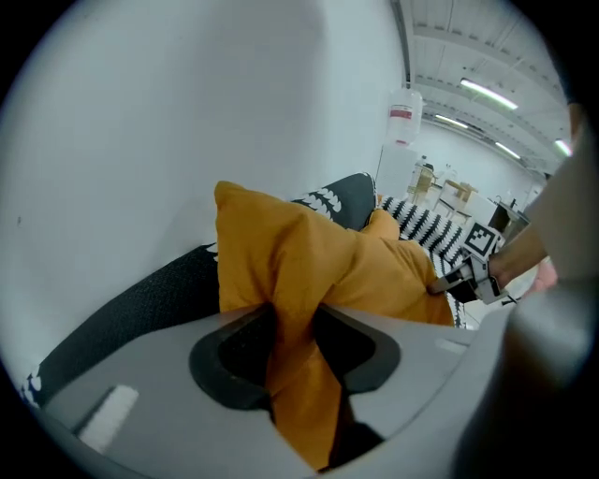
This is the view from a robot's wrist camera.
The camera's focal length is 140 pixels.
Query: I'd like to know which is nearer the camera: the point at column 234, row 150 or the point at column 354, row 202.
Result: point at column 234, row 150
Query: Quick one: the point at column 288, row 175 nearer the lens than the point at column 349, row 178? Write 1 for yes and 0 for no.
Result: 1
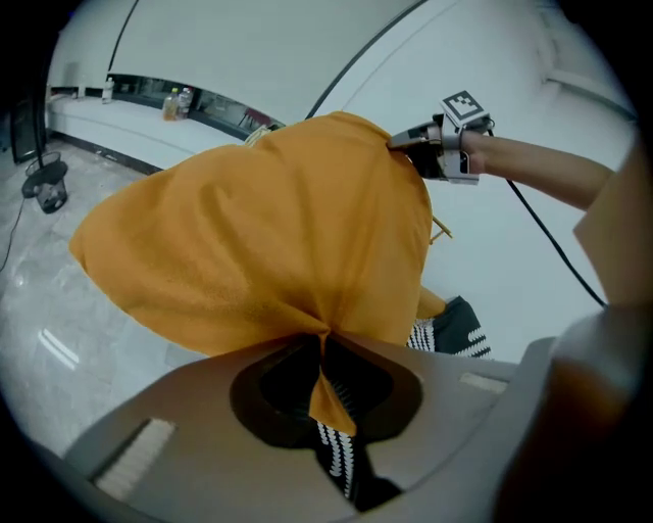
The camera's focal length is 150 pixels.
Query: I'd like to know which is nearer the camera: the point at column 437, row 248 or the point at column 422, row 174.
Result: point at column 422, row 174
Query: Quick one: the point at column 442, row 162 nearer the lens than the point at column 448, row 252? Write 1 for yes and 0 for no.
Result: 1
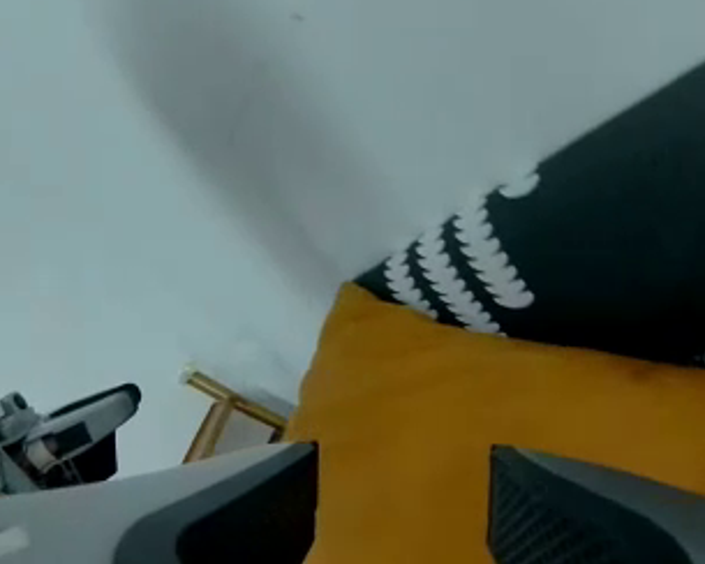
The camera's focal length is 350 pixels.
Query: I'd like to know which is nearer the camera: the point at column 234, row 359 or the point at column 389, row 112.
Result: point at column 389, row 112
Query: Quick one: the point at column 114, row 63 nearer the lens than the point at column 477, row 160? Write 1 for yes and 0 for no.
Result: 0
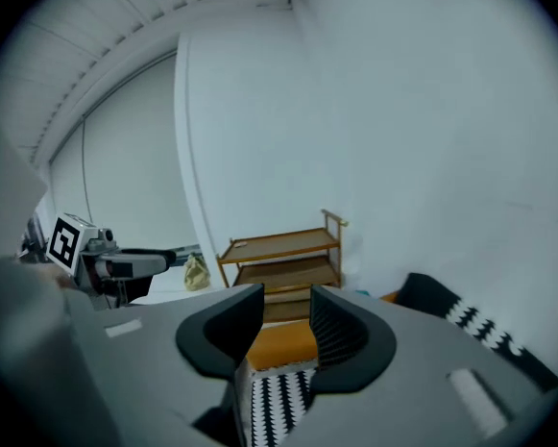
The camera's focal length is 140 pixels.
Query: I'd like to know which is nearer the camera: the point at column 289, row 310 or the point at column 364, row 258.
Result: point at column 364, row 258
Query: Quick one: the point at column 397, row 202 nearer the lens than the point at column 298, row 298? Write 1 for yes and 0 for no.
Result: 1
